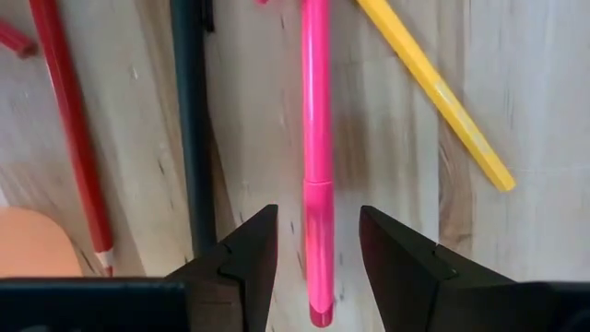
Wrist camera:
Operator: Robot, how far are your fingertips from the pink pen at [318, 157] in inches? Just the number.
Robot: 0.9
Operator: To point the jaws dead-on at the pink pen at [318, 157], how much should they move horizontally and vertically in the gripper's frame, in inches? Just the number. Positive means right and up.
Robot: -0.1, 0.9
